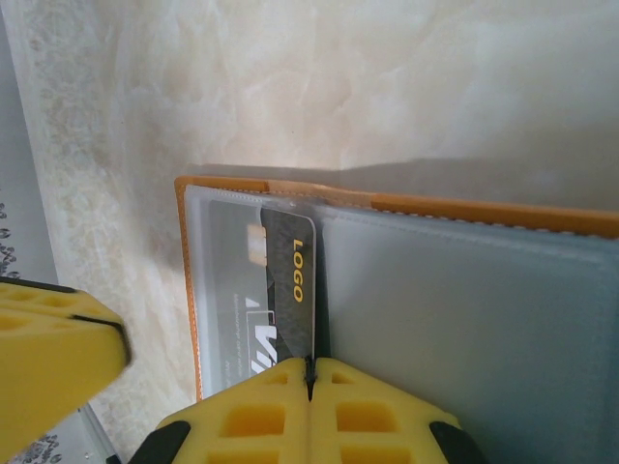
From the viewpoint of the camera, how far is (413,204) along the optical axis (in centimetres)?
7.7

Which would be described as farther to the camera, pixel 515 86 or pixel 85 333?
pixel 85 333

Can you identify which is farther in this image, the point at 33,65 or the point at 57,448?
the point at 57,448

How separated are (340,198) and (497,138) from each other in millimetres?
39

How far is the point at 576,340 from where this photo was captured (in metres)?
0.054

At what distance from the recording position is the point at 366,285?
3.18 inches

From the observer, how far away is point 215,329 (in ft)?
0.461

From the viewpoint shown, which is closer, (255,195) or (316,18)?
(316,18)

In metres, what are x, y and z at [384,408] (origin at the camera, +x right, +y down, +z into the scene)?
(0.014, 0.032, 0.069)

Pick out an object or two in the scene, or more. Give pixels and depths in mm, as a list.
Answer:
- dark grey credit card (290, 275): 96 mm

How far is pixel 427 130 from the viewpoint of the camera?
0.074 metres

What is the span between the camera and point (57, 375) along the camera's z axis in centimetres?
10.0

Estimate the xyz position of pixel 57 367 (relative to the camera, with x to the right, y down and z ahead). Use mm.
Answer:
(-67, 35, 100)

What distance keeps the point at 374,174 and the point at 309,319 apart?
0.123ft

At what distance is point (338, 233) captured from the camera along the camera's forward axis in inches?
3.30

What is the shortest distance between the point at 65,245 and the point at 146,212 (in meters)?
0.263

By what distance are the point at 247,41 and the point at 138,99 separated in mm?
93

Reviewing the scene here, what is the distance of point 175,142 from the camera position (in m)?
0.157
